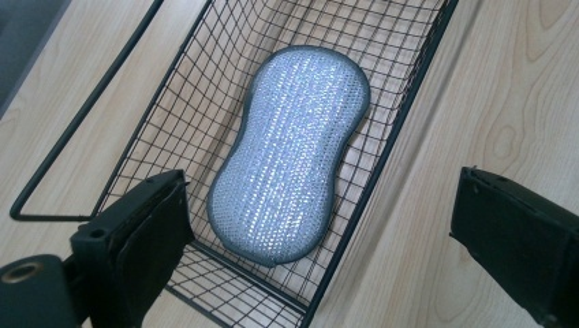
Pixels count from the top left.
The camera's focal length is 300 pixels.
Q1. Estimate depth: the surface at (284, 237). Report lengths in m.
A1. 0.206

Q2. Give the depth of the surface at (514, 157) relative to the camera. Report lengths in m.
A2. 0.205

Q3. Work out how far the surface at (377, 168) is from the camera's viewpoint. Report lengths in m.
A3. 0.142

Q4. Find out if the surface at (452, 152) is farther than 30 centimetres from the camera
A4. No.

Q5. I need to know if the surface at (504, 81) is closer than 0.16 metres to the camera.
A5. No.

